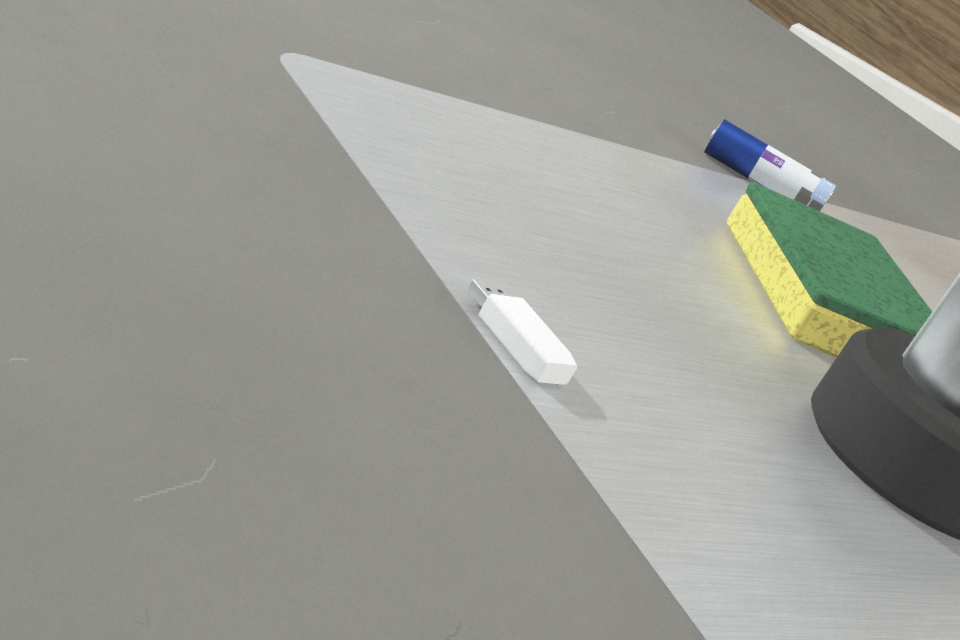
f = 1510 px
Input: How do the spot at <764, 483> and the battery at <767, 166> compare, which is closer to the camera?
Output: The spot at <764, 483>.
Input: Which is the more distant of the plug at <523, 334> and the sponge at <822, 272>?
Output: The sponge.
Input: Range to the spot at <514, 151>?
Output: About 26.3 inches.
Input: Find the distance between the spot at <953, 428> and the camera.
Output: About 20.4 inches.
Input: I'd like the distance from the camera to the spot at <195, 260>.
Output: About 17.4 inches.
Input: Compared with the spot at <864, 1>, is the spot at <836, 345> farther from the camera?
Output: No.
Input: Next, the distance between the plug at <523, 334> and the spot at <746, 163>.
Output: About 14.1 inches.
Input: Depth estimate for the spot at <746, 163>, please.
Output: About 31.8 inches.
